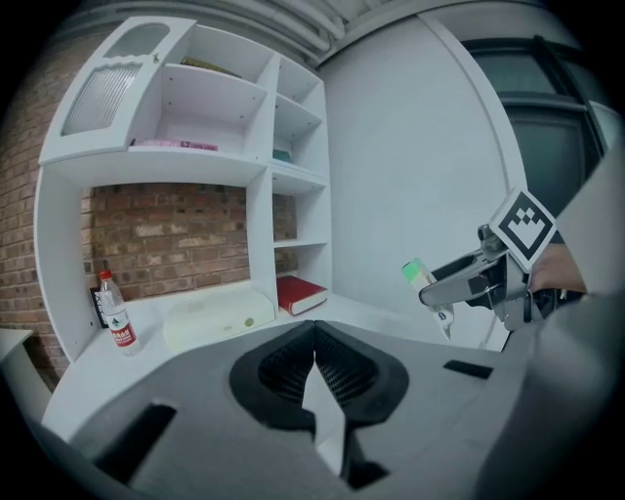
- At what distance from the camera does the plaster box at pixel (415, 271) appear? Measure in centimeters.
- 17.8 centimeters
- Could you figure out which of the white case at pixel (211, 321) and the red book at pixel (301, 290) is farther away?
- The red book
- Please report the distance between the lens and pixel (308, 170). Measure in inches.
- 21.1 inches
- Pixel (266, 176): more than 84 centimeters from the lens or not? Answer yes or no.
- No
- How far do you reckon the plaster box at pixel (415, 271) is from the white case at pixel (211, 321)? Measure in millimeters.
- 472 millimeters
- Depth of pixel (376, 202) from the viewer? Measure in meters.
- 0.771 meters
